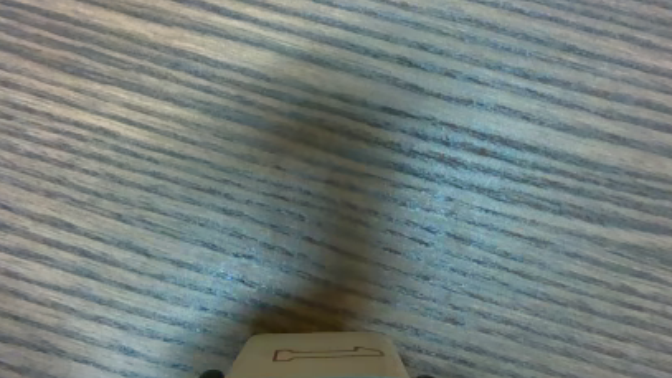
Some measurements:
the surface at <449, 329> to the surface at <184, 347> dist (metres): 0.06
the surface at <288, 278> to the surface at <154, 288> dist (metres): 0.03
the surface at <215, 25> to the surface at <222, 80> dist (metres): 0.01
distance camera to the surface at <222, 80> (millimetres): 112
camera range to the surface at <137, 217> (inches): 4
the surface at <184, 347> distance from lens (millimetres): 110
